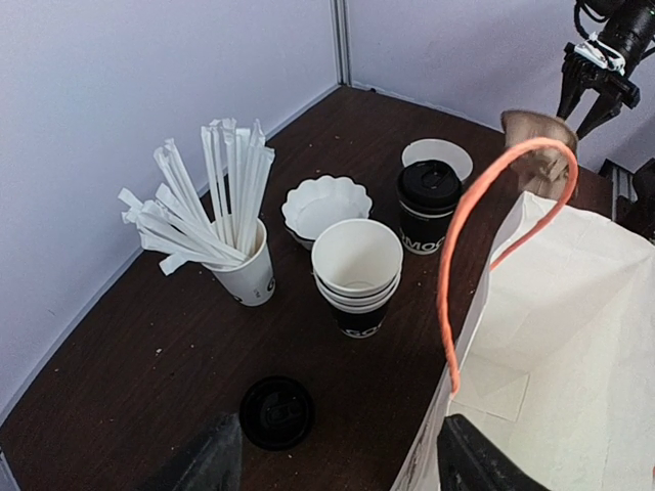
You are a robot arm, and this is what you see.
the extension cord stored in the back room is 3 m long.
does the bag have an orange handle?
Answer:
yes, there's an orange handle on it.
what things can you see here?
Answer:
i see wrapped straws in a cup, stacked paper cups, white bowls, a lidded black cup, a loose black lid, a white bag with an orange handle, a brownish object, part of another robot-like gripper and two dark gripper fingers on a dark wood table.
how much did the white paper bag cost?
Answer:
i can't tell the bag's price from a photo.
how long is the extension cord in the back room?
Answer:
3 m
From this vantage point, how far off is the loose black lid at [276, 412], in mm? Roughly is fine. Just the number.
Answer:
369
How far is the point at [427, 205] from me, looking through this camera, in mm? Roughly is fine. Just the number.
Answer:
405
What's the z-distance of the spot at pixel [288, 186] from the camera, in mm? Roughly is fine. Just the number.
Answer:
608
